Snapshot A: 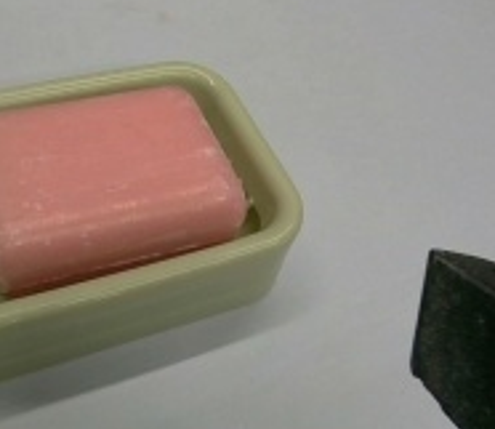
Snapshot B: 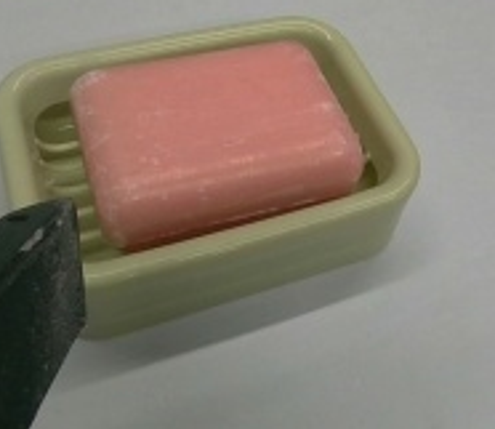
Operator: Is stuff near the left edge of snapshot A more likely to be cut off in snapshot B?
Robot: No.
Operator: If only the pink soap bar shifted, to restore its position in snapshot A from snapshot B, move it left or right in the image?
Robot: Left.
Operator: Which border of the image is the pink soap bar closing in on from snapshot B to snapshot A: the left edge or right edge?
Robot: Left edge.
